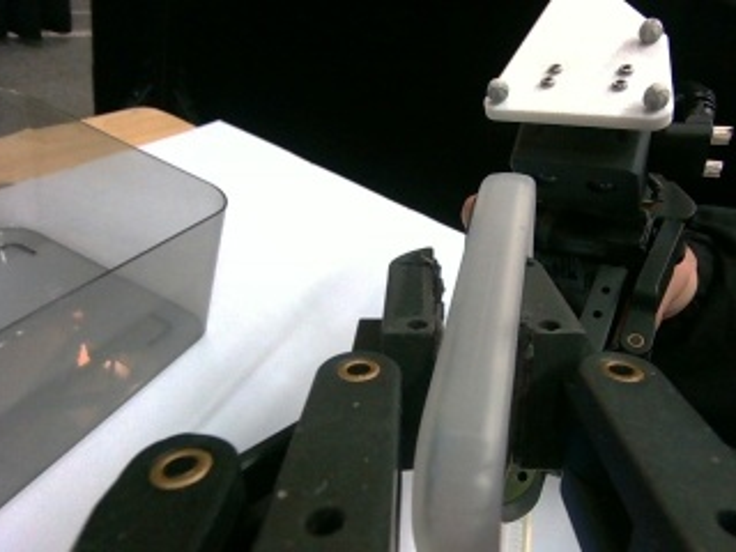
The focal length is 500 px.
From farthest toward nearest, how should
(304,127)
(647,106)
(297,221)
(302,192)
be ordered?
(304,127) → (302,192) → (297,221) → (647,106)

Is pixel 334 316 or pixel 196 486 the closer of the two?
pixel 196 486

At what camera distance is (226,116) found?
121.1 centimetres

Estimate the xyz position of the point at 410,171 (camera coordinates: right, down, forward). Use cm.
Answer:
(8.8, -21.2, 100.9)

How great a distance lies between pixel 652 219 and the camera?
179 mm

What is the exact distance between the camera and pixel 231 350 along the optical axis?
334 mm

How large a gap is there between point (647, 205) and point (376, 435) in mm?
166

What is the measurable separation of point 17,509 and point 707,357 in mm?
330

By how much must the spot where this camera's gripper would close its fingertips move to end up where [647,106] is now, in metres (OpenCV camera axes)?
(0.057, -0.055, 0.019)

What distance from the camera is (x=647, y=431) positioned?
5.7 centimetres

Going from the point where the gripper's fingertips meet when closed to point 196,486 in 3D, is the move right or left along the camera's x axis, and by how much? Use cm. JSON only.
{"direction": "left", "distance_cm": 3.9}

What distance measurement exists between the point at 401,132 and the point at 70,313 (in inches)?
33.69

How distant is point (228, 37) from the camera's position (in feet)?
3.688

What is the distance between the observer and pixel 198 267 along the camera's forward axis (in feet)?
0.940

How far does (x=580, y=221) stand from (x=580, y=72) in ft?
0.190

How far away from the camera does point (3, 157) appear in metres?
0.345

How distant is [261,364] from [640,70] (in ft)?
0.885

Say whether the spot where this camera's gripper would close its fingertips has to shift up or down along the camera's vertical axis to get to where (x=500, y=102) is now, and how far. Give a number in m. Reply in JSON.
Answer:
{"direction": "up", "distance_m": 0.059}

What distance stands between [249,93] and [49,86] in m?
1.130

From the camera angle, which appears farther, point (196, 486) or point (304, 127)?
point (304, 127)

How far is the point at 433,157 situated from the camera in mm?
973

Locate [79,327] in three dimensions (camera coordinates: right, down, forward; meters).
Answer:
(-0.120, 0.022, 0.219)

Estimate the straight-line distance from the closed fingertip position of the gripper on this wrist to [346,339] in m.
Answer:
0.267

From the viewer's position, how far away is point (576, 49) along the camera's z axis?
152mm

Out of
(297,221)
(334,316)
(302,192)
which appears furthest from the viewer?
(302,192)

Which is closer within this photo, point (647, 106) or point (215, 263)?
point (647, 106)

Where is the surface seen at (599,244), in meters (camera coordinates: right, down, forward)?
(0.085, -0.011, 0.176)
